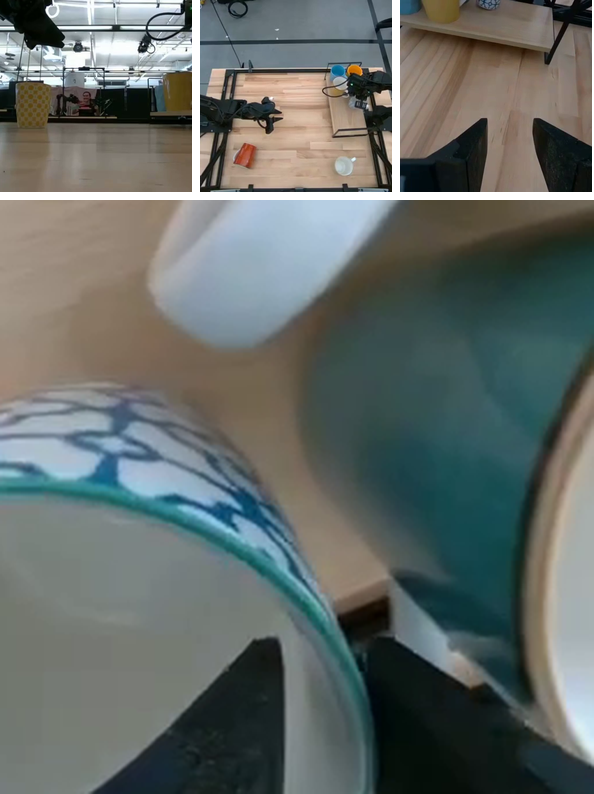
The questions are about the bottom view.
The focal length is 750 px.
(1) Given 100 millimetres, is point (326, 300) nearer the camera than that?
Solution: no
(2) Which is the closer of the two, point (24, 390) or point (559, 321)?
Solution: point (559, 321)
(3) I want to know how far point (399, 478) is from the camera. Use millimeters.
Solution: 134 millimetres
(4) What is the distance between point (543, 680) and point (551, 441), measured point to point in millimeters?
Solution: 32 millimetres
